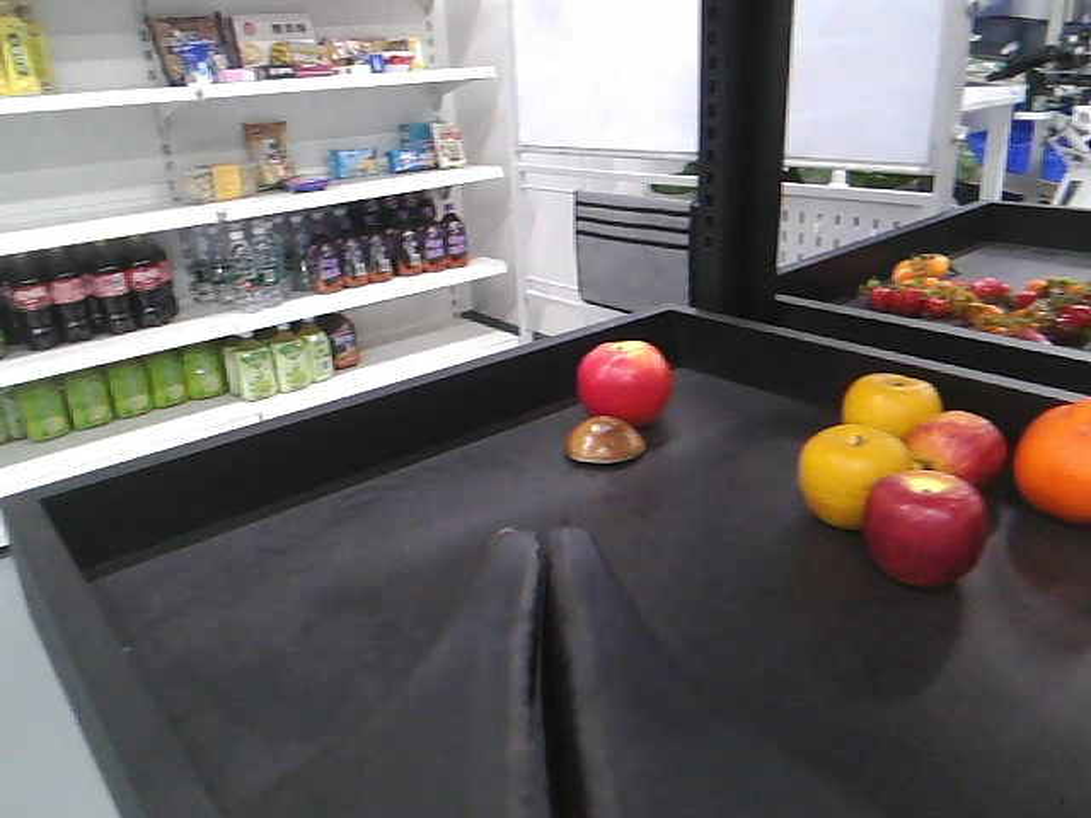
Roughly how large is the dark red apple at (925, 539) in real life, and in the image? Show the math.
Physical span ≈ 8.0 cm
Opposite edges: (925, 471), (925, 587)
Span in the image = 587 - 471 = 116 px
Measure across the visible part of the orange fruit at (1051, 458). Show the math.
Physical span ≈ 8.2 cm
Opposite edges: (1051, 408), (1051, 515)
Span in the image = 515 - 408 = 107 px
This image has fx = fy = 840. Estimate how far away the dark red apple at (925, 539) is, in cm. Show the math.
Distance from the camera = focal length × physical span / span in the image = 840 × 8.0 / 116 = 57.9 cm
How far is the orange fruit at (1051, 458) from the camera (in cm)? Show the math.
Distance from the camera = focal length × physical span / span in the image = 840 × 8.2 / 107 = 64.4 cm
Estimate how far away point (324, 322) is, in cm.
259.6
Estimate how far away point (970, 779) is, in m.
0.44
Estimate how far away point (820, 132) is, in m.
1.62
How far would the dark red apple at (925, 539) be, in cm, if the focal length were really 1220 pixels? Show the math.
Distance from the camera = focal length × physical span / span in the image = 1220 × 8.0 / 116 = 84.1 cm
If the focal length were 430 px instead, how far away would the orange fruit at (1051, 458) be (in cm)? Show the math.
Distance from the camera = focal length × physical span / span in the image = 430 × 8.2 / 107 = 33.0 cm
